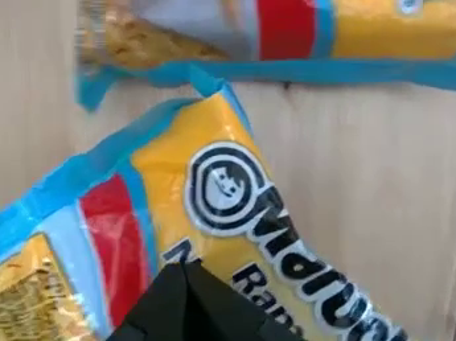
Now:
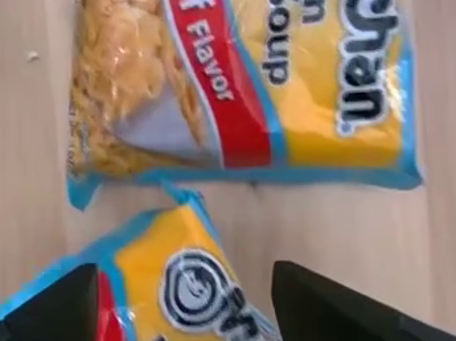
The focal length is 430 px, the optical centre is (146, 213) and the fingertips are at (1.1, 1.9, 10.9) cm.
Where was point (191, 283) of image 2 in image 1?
[221, 181]
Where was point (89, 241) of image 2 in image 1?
[101, 138]
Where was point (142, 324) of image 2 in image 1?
[163, 226]
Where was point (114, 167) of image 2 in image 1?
[129, 56]
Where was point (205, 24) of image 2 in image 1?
out of view
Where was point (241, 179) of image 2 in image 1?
[274, 77]
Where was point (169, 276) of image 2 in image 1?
[196, 173]
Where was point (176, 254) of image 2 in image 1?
[205, 148]
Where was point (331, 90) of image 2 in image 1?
out of view
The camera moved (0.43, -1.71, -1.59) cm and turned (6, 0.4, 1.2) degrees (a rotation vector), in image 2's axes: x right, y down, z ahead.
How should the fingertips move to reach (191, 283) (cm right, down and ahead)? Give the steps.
Match in image 1: (221, 181)
Lens distortion: small
With the camera's turn undone = (221, 181) rotated by (-6, -0.4, -1.2) degrees = (218, 225)
Disparity in y = 225 - 283 = -58 px
Pixels from centre = 225 - 213 = 12 px
Depth = (focal length * move down - pixels from centre * move ahead) / disparity = (430 * (-1.71) - 12 * (-1.59)) / (-58) = (-735.3 - (-19.08)) / (-58) = -716.22 / (-58) = 12.3 cm
Right of the camera = (x - centre x) * depth / focal length = (191 - 146) * 12.3 / 430 = 1.3 cm
Down from the camera = (y - centre y) * depth / focal length = (283 - 213) * 12.3 / 430 = 2.0 cm
Offset = (right, down, depth) - fingertips = (1.3, 2.0, 12.3) - (1.1, 1.9, 10.9) = (0.2, 0.1, 1.4) cm
Between the fingers? maybe
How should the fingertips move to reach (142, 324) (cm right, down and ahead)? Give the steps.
Match in image 1: (163, 226)
Lens distortion: small
With the camera's turn undone = (163, 226) rotated by (-6, -0.4, -1.2) degrees = (161, 271)
Disparity in y = 271 - 324 = -53 px
Pixels from centre = 271 - 213 = 58 px
Depth = (focal length * move down - pixels from centre * move ahead) / disparity = (430 * (-1.71) - 58 * (-1.59)) / (-53) = (-735.3 - (-92.22)) / (-53) = -643.08 / (-53) = 12.1 cm
Right of the camera = (x - centre x) * depth / focal length = (142 - 146) * 12.1 / 430 = -0.1 cm
Down from the camera = (y - centre y) * depth / focal length = (324 - 213) * 12.1 / 430 = 3.1 cm
Offset = (right, down, depth) - fingertips = (-0.1, 3.1, 12.1) - (1.1, 1.9, 10.9) = (-1.2, 1.2, 1.2) cm
Between the fingers? maybe
